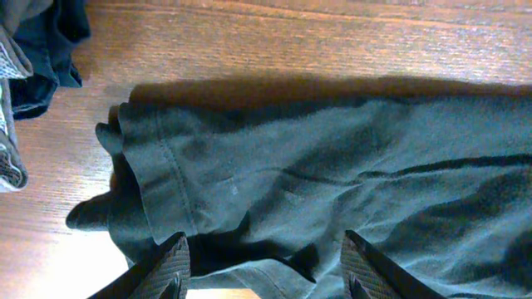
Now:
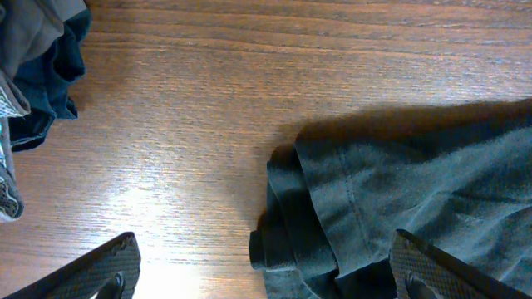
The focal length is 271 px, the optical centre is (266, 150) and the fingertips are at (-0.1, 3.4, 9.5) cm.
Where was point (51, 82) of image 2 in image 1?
[54, 44]
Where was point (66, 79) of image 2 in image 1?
[70, 40]
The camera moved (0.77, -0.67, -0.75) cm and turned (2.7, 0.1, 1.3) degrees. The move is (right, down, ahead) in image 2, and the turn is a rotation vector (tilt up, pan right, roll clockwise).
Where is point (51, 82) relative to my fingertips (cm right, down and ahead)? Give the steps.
In image 1: (54, 44)
Lens distortion: small
Without the rotation = (54, 44) rotated by (-2.7, -0.1, -1.3) degrees = (55, 63)
Shift in y = 63 - 82 = -19 px
Pixels from centre = 63 - 150 = -87 px
Depth = (focal length * move down - pixels from centre * move ahead) / shift = (271 * (-0.67) - (-87) * (-0.75)) / (-19) = (-181.57 - 65.25) / (-19) = -246.82 / (-19) = 13.0 cm
Right of the camera ~ -10.5 cm
Down from the camera ~ -3.3 cm
From the fingertips = (right, down, depth) - fingertips = (-10.5, -3.3, 13.0) - (-0.1, 3.4, 9.5) = (-10.4, -6.7, 3.5) cm
Would the fingertips close on that exact spot? no
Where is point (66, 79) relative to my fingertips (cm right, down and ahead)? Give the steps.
In image 1: (70, 40)
Lens distortion: small
Without the rotation = (70, 40) rotated by (-2.7, -0.1, -1.3) degrees = (70, 59)
Shift in y = 59 - 79 = -20 px
Pixels from centre = 59 - 150 = -91 px
Depth = (focal length * move down - pixels from centre * move ahead) / shift = (271 * (-0.67) - (-91) * (-0.75)) / (-20) = (-181.57 - 68.25) / (-20) = -249.82 / (-20) = 12.5 cm
Right of the camera ~ -9.4 cm
Down from the camera ~ -3.3 cm
From the fingertips = (right, down, depth) - fingertips = (-9.4, -3.3, 12.5) - (-0.1, 3.4, 9.5) = (-9.3, -6.7, 3.0) cm
Would the fingertips close on that exact spot? no
